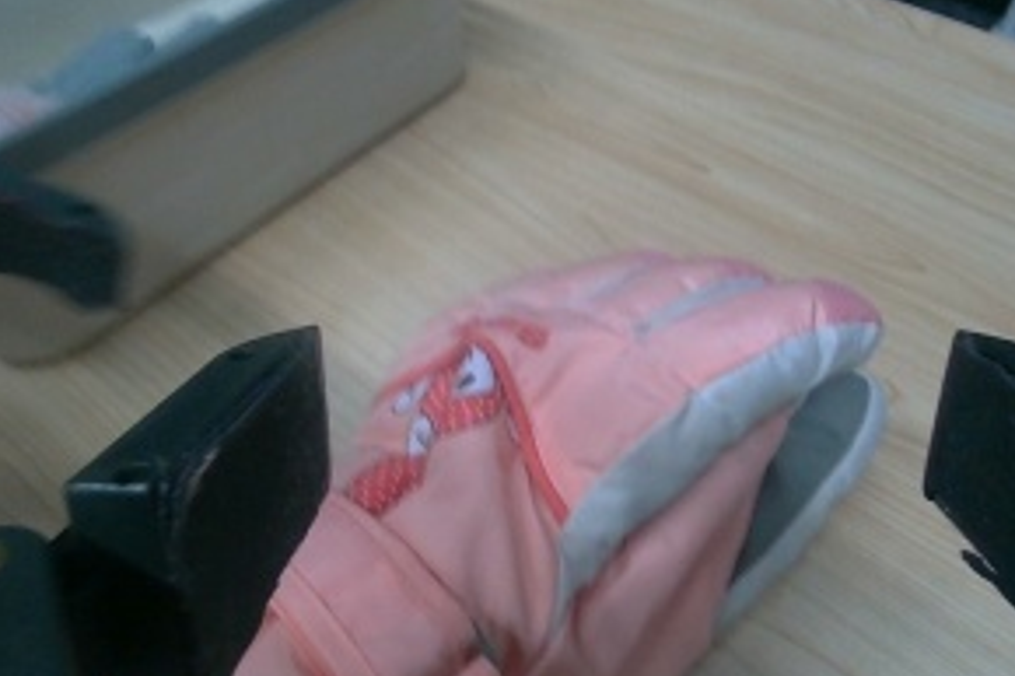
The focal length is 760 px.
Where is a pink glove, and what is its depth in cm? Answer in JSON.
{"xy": [540, 548], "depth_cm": 14.7}
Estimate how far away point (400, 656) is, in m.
0.133
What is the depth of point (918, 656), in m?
0.210
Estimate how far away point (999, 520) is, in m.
0.081
